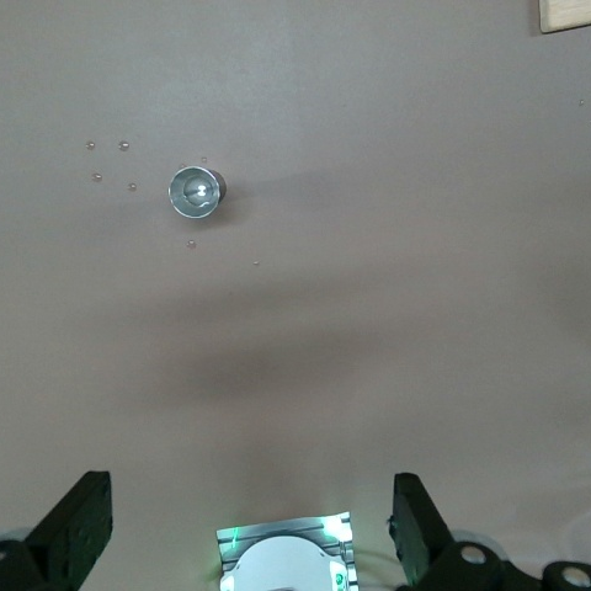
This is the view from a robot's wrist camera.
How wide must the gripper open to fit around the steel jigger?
0.054 m
